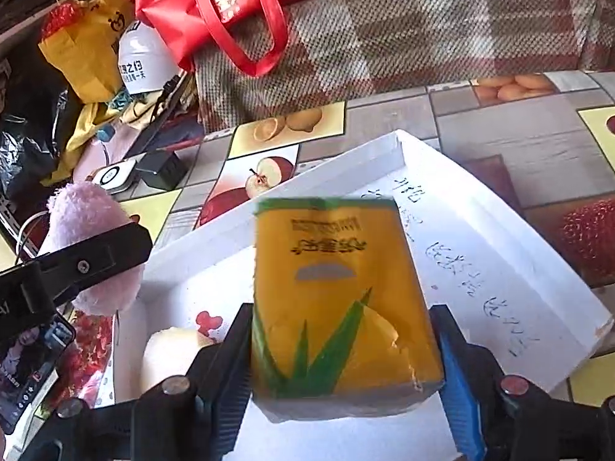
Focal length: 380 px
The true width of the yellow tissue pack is 0.049 m.
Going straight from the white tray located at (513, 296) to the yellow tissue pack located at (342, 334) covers 0.182 m.
